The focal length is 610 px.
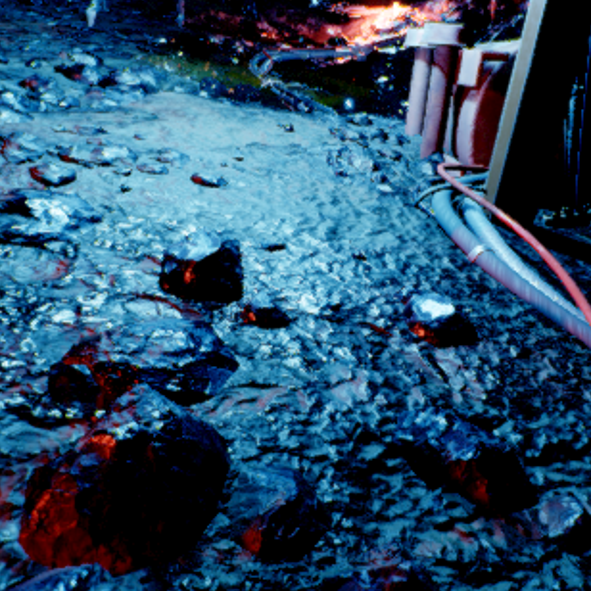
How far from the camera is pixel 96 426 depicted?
94cm

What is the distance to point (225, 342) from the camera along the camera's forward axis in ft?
4.61

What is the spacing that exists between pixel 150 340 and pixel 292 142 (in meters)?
2.14

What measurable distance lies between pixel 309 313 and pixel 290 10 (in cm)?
934

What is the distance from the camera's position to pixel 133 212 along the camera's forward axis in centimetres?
195

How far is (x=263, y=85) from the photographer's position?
516 centimetres

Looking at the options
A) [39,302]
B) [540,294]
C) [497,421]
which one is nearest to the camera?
[497,421]

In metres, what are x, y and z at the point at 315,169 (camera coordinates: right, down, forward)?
(0.10, -0.57, 2.75)

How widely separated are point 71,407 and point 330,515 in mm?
501

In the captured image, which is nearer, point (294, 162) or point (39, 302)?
point (39, 302)

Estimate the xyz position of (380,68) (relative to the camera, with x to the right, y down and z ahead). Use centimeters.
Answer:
(99, -260, 690)

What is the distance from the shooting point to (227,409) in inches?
46.7

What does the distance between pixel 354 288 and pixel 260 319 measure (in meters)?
0.37

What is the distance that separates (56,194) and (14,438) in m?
1.05

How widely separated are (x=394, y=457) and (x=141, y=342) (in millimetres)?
547

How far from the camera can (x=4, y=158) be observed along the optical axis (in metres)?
2.06

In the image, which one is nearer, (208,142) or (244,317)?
(244,317)

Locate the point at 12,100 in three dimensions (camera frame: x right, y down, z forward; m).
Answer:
(-1.31, -0.92, 2.95)

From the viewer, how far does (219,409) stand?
3.89 feet

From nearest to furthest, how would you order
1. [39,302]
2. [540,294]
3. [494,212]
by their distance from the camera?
[39,302] < [540,294] < [494,212]

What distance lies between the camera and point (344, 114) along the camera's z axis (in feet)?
14.9

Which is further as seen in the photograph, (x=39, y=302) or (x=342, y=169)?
(x=342, y=169)

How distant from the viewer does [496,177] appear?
244 centimetres
